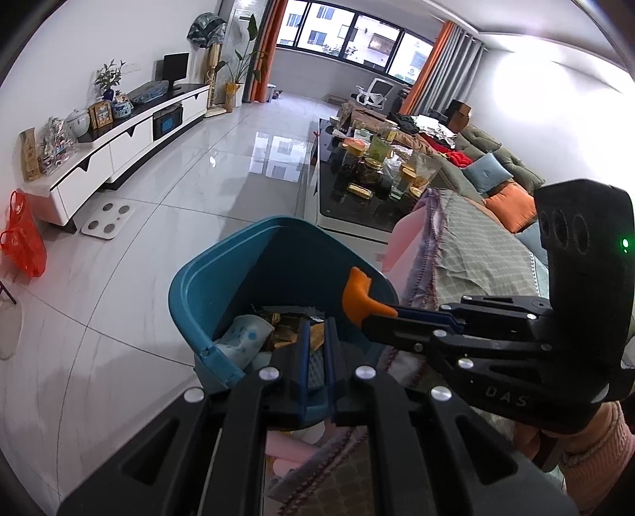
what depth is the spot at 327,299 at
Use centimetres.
32.7 cm
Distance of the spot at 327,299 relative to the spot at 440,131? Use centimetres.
289.7 cm
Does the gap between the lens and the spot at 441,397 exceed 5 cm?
yes
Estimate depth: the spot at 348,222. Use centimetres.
79.7 cm
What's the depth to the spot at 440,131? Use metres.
2.282 m
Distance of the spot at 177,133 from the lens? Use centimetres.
164.4 cm
